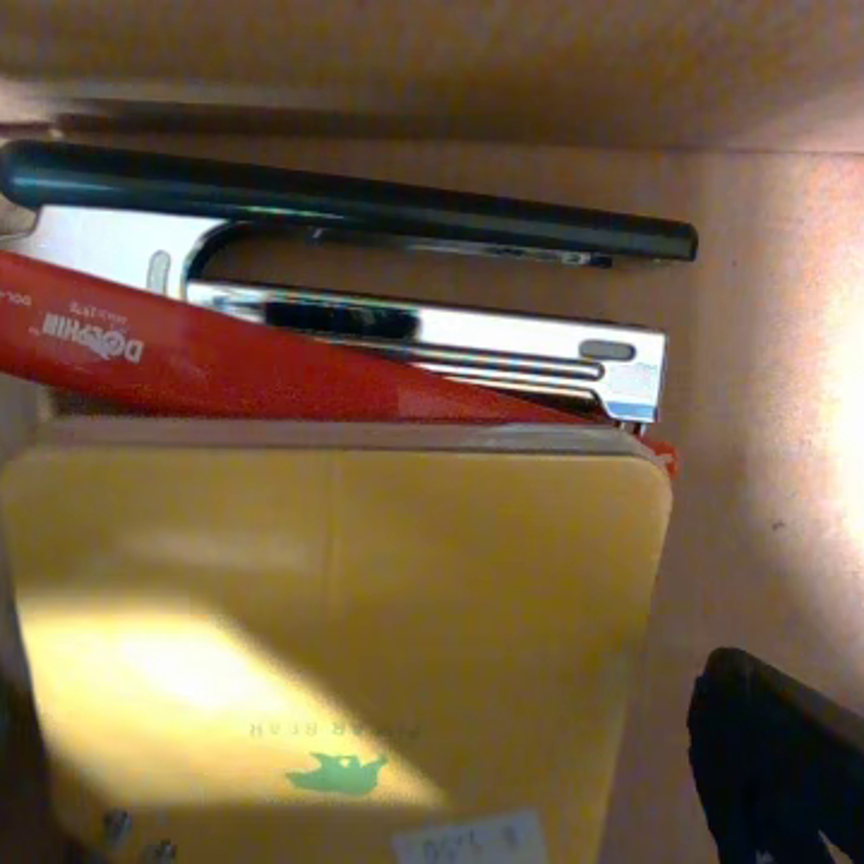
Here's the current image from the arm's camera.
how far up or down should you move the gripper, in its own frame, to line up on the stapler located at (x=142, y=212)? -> It's 5.4 cm up in the gripper's frame.
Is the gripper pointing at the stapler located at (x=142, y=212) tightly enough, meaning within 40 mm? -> nope
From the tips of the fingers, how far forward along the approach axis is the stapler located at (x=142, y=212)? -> Close to 3.3 cm.
